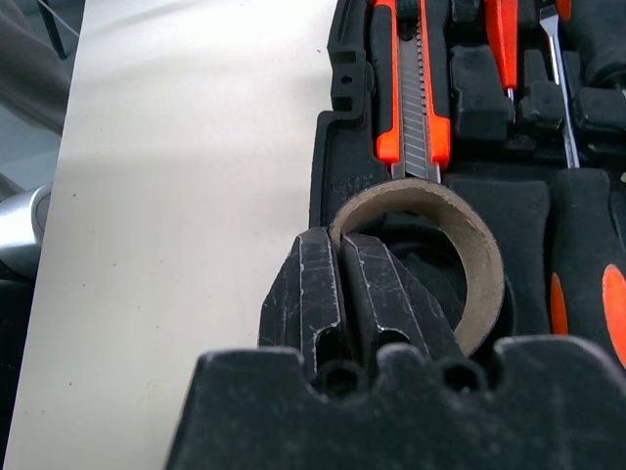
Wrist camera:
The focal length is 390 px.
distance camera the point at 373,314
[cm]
6.6
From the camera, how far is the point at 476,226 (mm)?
115
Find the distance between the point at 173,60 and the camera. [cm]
22.0
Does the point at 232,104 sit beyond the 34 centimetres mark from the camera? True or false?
False.
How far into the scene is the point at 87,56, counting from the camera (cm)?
23.2
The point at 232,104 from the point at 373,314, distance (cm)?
16.3
